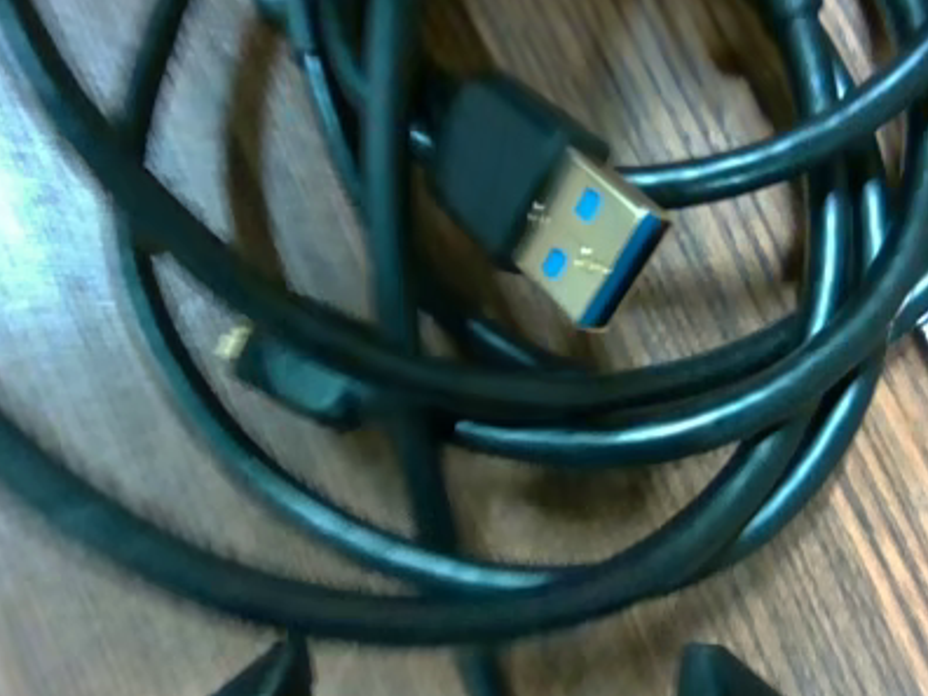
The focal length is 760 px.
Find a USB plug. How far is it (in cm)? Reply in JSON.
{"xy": [565, 226], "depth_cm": 7.7}
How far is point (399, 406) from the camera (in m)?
0.100
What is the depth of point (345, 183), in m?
0.112
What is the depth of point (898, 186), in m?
0.104
